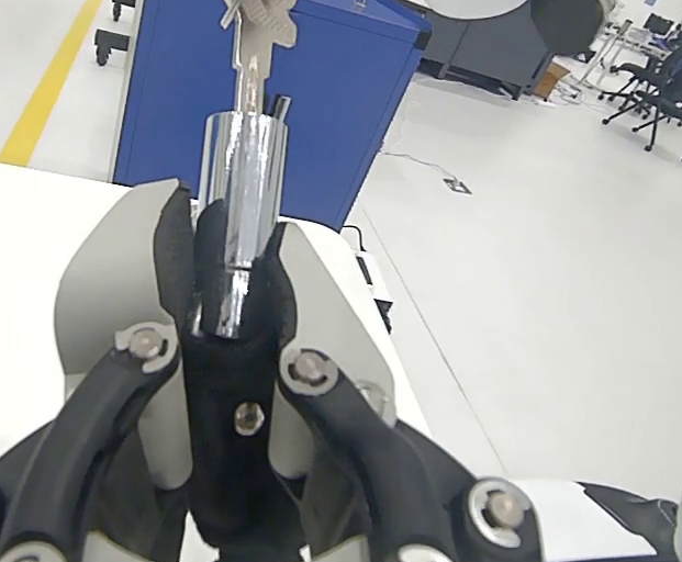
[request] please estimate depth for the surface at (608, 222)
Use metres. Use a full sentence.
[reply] The surface at (608, 222) sits 3.142 m from the camera.
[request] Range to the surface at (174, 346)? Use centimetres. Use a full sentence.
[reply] Seen from the camera, the surface at (174, 346) lies at a depth of 8.8 cm.
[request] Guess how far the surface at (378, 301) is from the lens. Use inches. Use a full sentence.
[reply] The surface at (378, 301) appears at a camera distance of 64.7 in.
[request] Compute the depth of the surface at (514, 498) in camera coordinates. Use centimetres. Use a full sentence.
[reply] From where the picture was taken, the surface at (514, 498) is about 8.2 cm away.
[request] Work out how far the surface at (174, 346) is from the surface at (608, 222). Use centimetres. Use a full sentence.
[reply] A string stretched from the surface at (174, 346) to the surface at (608, 222) would measure 340.8 cm.
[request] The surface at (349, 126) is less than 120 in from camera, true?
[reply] yep
